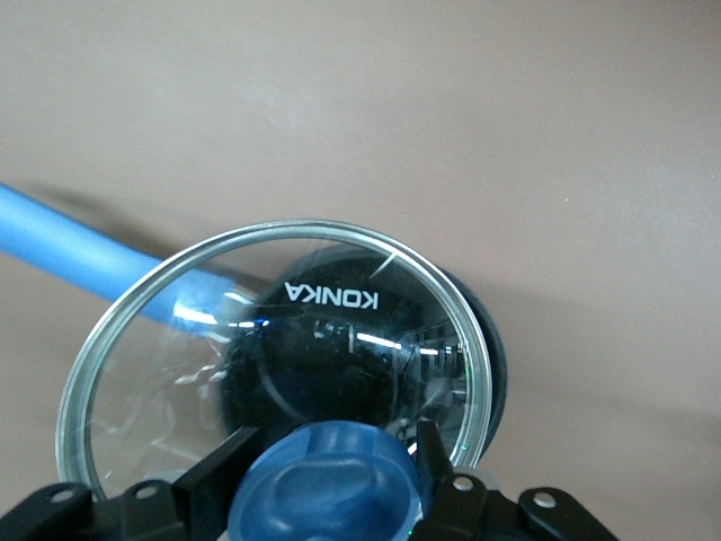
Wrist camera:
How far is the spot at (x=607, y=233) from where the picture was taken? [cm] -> 34.0
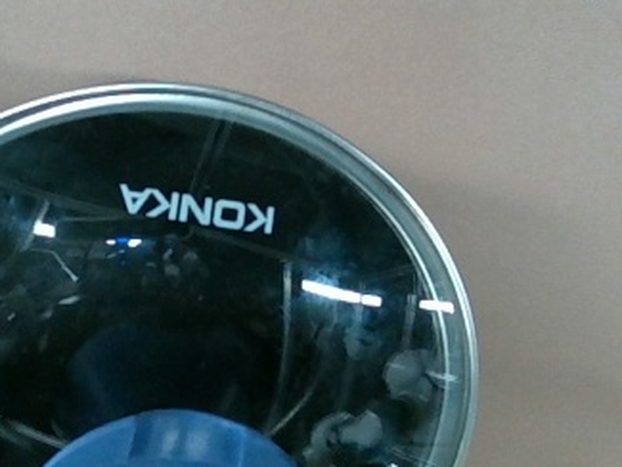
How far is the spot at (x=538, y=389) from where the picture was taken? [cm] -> 32.7
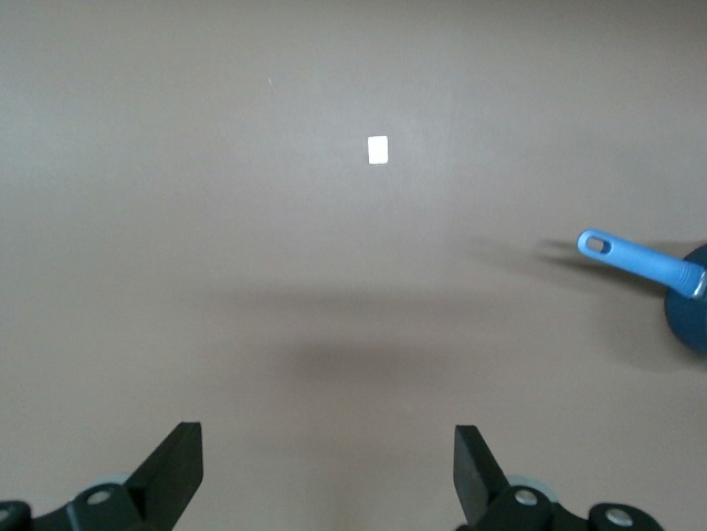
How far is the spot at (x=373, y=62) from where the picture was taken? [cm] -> 53.1
